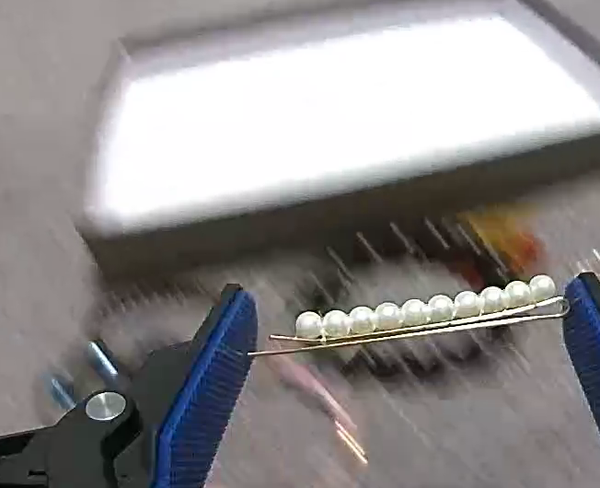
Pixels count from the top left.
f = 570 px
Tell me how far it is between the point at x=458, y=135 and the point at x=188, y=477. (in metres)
About 0.262 metres
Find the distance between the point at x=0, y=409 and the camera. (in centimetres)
About 20.8 centimetres
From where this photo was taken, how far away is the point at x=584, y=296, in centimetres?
About 9.6 centimetres
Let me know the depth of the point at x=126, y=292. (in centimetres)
About 25.3 centimetres
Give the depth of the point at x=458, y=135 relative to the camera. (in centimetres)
About 30.0 centimetres
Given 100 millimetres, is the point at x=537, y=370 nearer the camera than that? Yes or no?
No
